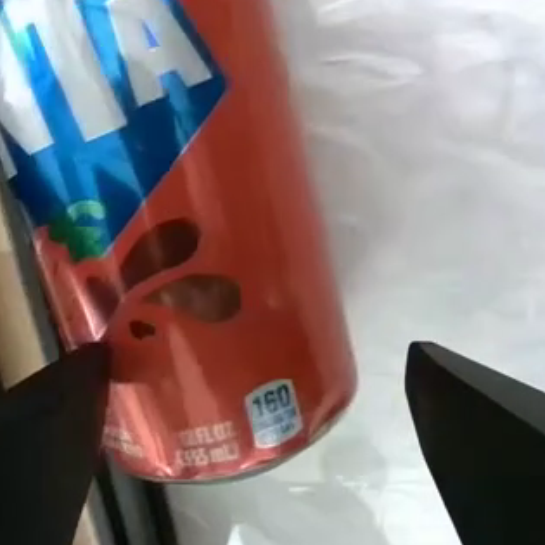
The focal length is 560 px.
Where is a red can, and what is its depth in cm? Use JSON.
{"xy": [161, 210], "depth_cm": 9.5}
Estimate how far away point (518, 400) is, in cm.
7.8
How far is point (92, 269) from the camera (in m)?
0.100
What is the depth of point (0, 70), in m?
0.094
